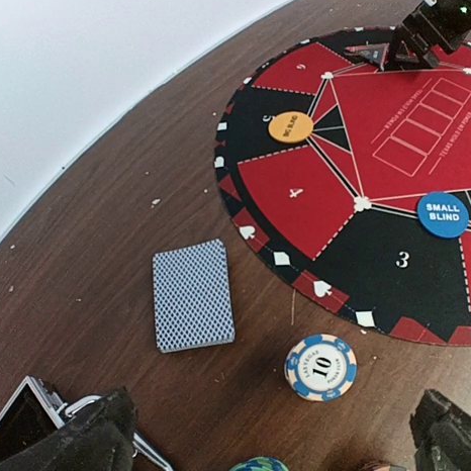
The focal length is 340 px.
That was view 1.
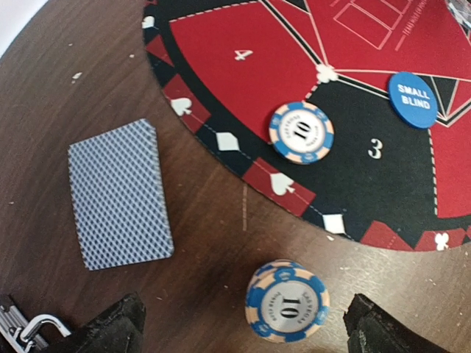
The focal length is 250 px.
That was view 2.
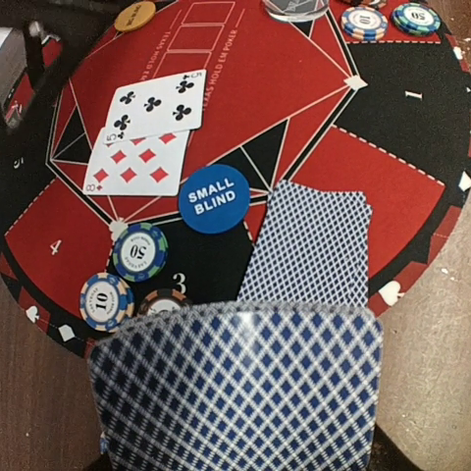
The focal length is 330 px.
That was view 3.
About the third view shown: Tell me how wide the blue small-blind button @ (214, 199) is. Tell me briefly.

Probably around 4.9 centimetres.

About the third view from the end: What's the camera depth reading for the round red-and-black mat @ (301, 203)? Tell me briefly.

Estimated at 30.6 centimetres.

